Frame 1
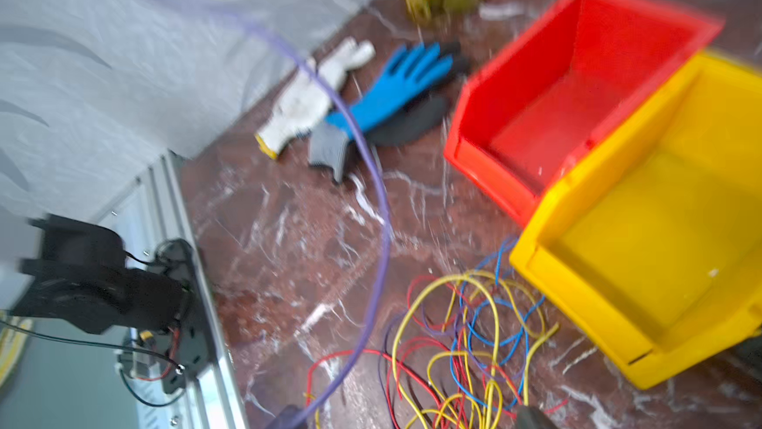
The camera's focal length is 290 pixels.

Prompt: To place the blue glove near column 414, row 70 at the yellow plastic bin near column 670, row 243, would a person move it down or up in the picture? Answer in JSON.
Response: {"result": "down"}

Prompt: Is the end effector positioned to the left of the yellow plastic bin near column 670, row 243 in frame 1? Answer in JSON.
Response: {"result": true}

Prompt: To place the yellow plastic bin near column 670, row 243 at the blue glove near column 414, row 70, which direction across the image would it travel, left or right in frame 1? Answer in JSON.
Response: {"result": "left"}

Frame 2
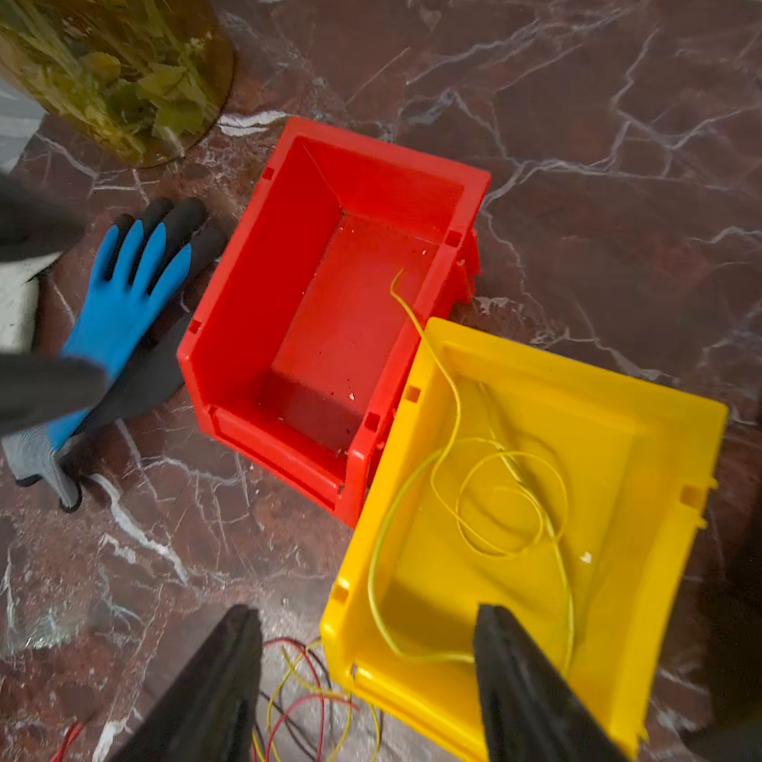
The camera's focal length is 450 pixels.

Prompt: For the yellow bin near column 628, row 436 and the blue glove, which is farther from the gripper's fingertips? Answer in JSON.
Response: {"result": "blue glove"}

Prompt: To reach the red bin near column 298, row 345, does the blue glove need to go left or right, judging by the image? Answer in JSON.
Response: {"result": "right"}

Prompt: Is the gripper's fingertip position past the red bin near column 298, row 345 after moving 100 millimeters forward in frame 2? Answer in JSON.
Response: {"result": false}

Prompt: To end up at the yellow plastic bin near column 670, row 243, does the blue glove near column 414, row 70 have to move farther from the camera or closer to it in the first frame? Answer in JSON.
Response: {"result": "closer"}

